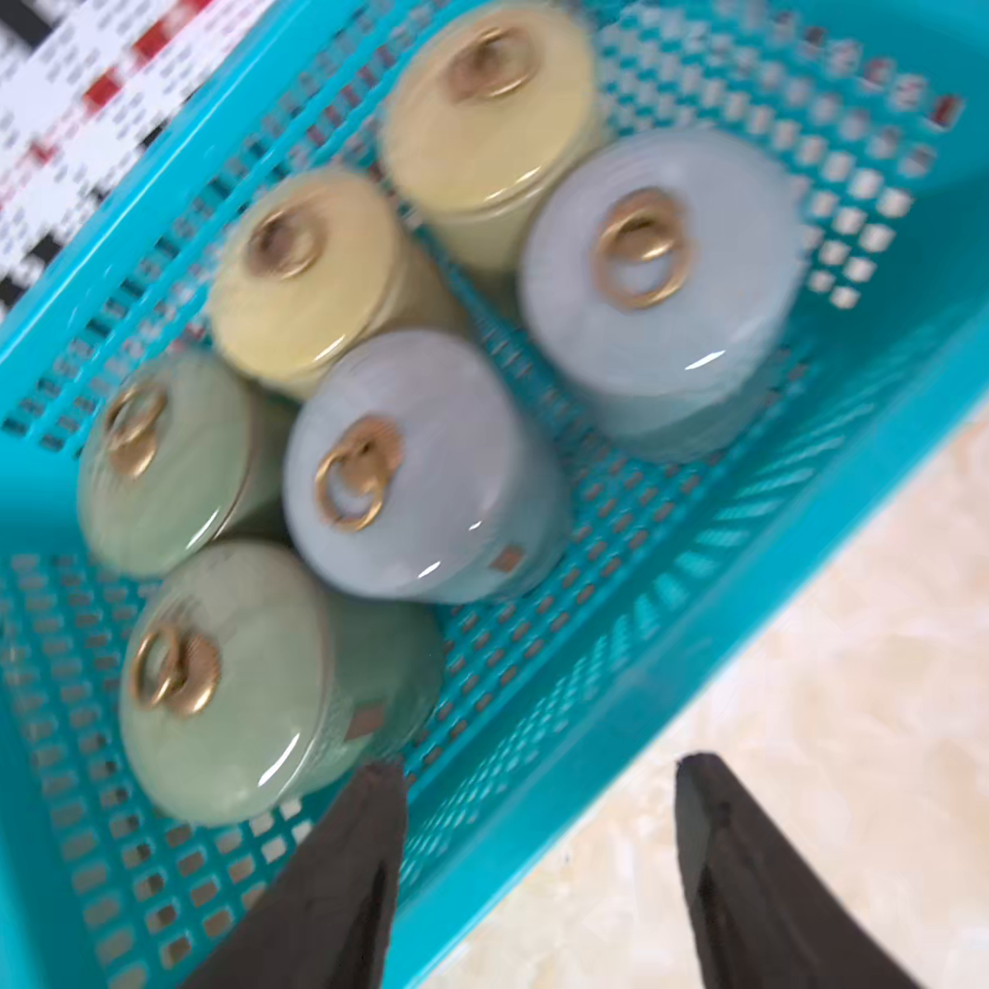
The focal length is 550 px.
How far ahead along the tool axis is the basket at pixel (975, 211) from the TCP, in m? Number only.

0.105

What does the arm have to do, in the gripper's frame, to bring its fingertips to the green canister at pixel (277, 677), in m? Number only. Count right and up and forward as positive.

[-0.076, -0.032, 0.060]

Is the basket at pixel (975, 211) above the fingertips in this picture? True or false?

true

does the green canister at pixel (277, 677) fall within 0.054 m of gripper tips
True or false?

false

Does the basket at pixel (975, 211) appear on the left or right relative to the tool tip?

right

